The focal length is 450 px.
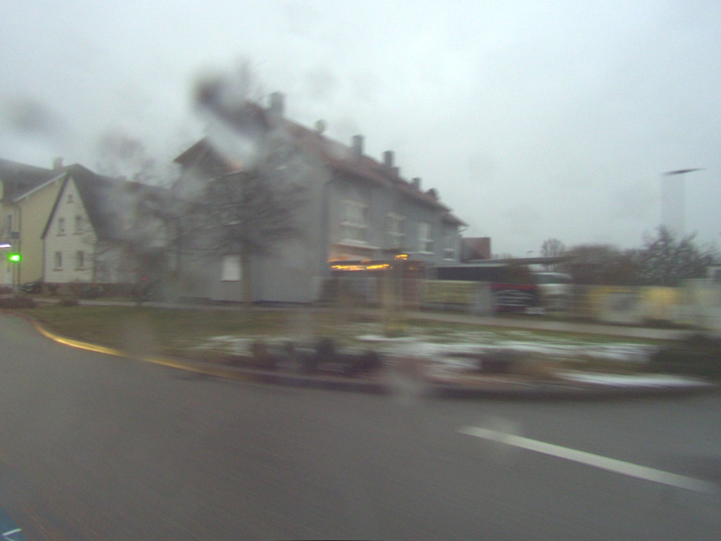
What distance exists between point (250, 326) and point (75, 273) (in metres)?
29.8

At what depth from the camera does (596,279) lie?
14265mm

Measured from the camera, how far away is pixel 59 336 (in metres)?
11.3

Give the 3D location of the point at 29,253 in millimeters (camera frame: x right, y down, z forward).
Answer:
(-31075, -1530, 40291)

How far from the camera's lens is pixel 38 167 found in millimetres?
46044

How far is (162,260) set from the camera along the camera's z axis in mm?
35559

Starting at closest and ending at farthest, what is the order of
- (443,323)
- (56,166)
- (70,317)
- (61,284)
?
(443,323), (70,317), (61,284), (56,166)

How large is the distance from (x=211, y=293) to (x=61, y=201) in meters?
21.0

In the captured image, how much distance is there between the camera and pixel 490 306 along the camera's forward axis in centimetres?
1596

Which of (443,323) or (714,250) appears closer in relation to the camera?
(443,323)

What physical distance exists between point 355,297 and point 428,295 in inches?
139

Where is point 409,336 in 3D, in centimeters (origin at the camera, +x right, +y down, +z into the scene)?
(104, 137, 974)

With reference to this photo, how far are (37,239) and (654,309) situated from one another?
4796 centimetres

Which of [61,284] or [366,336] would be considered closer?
[366,336]

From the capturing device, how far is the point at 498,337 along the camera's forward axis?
9.88 metres

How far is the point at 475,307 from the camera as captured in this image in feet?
53.4

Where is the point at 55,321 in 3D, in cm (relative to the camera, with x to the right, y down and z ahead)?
(-1083, 174, 1529)

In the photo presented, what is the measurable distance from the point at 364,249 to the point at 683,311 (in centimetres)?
1416

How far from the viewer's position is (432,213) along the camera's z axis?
31890mm

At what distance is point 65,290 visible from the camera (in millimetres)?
35258

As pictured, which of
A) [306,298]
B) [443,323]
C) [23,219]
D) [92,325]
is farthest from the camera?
[23,219]

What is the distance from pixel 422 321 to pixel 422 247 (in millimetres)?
18122

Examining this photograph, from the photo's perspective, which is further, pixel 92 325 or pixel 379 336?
pixel 92 325
